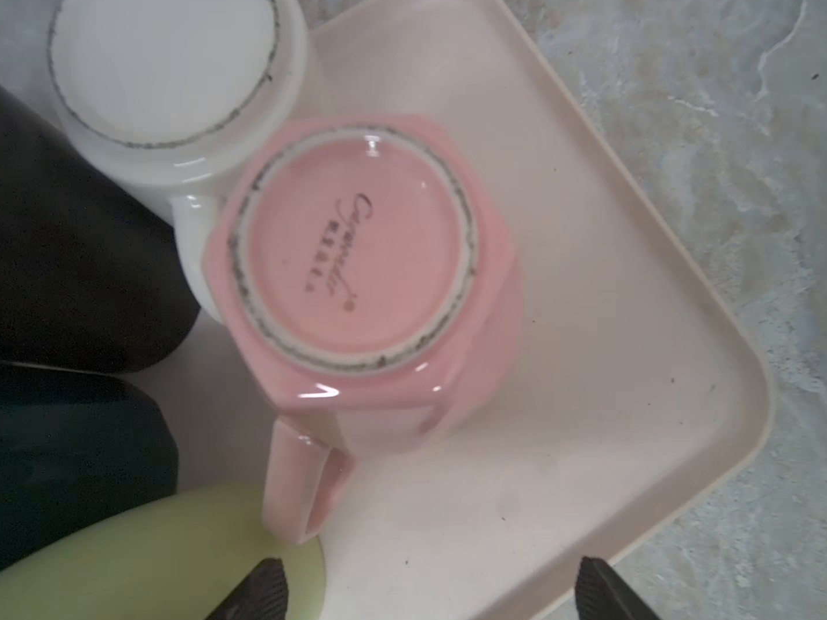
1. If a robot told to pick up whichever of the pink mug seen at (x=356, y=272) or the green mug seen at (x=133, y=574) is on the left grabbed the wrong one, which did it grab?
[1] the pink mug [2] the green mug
[1] the pink mug
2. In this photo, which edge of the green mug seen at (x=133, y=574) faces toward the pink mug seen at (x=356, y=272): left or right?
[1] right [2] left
[1] right
